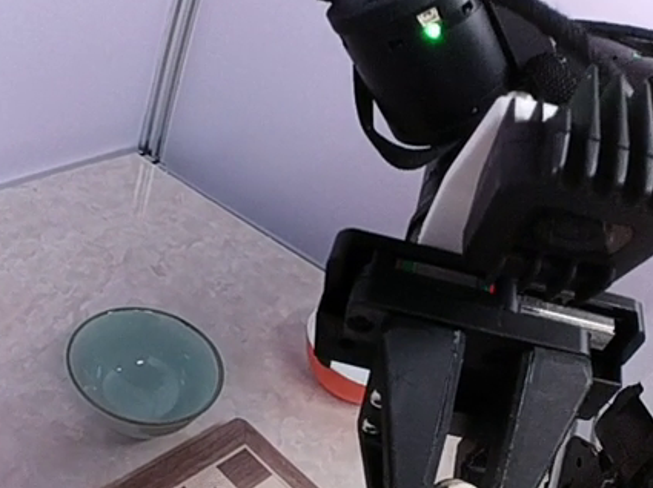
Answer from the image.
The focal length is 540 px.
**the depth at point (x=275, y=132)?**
About 75.6 cm from the camera.

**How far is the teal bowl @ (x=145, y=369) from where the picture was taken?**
It's about 41.6 cm away.

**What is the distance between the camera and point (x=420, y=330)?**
Its depth is about 13.8 cm.

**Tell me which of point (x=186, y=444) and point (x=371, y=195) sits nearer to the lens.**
Point (x=186, y=444), it seems.

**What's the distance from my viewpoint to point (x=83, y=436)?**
I'd estimate 37.3 cm.

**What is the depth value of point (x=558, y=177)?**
Around 7.8 cm.

